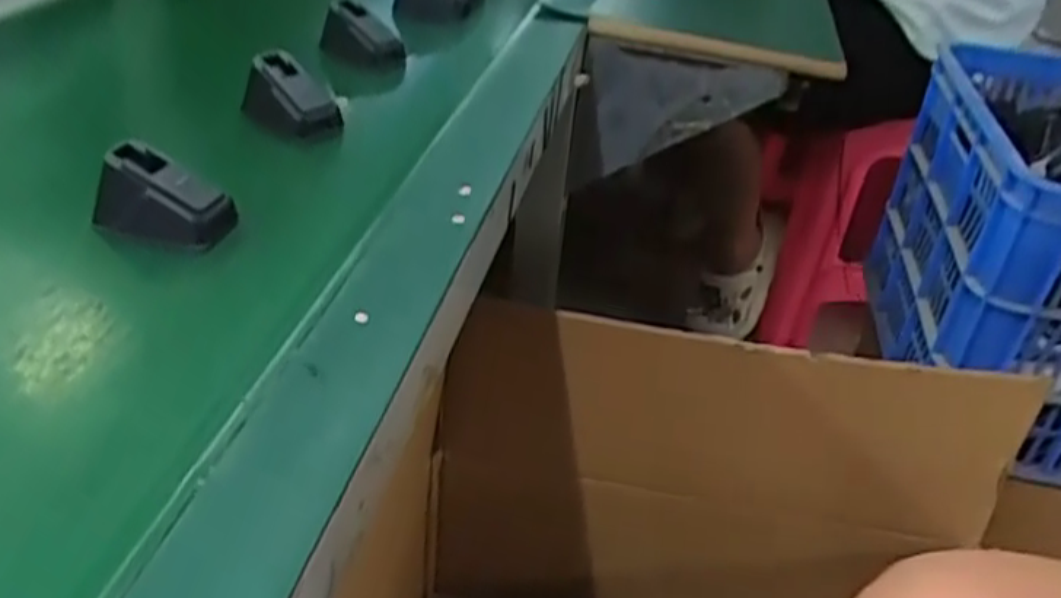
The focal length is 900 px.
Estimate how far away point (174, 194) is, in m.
0.483
